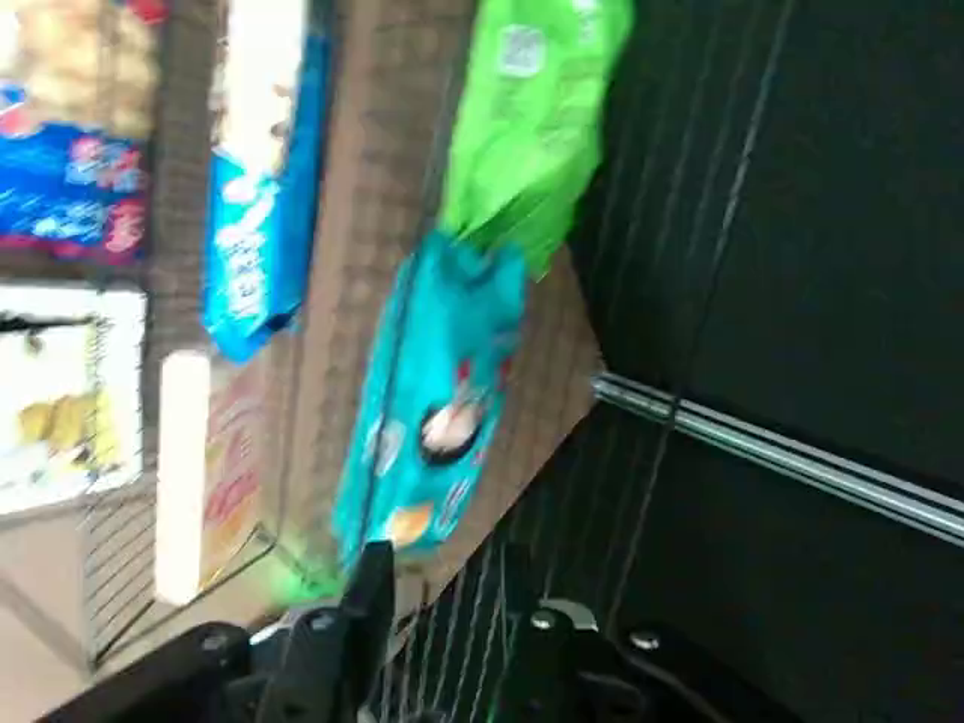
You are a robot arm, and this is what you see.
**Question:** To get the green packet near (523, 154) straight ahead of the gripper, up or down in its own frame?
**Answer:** up

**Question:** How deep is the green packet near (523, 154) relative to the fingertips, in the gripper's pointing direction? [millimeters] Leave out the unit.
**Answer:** 61

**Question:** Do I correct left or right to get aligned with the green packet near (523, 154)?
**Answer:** right

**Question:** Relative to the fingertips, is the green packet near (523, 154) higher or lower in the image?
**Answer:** higher

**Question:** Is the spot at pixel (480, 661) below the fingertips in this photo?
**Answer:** yes

